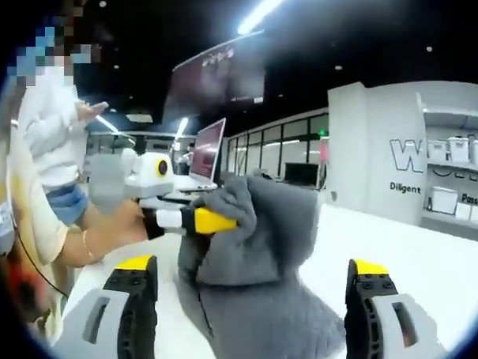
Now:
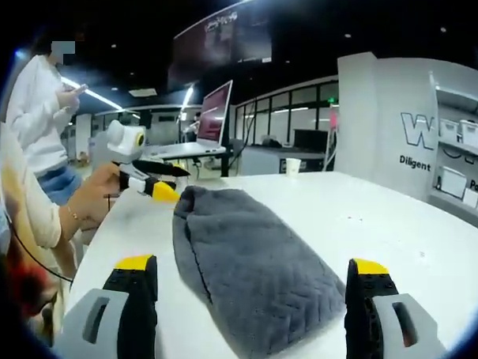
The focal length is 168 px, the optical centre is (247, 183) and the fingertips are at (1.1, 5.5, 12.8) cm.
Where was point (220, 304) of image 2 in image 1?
[221, 339]
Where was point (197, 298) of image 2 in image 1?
[198, 330]
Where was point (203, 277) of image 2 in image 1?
[206, 315]
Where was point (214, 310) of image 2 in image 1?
[215, 343]
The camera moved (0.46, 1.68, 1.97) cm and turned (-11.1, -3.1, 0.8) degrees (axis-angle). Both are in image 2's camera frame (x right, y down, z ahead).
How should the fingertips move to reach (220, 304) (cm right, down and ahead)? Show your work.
Match in image 1: (221, 339)
Lens distortion: too large to triangulate
Depth by eye ~ 14.7 cm
Right of the camera ~ -3.0 cm
Down from the camera ~ 13.3 cm
Offset = (right, down, depth) - fingertips = (-3.0, 13.3, 14.7) - (1.1, 5.5, 12.8) = (-4.1, 7.8, 1.9) cm
Between the fingers? no
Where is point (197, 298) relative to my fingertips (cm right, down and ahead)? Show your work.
Match in image 1: (198, 330)
Lens distortion: too large to triangulate
Depth by eye ~ 15.9 cm
Right of the camera ~ -5.9 cm
Down from the camera ~ 13.7 cm
Offset = (right, down, depth) - fingertips = (-5.9, 13.7, 15.9) - (1.1, 5.5, 12.8) = (-7.0, 8.2, 3.1) cm
Between the fingers? no
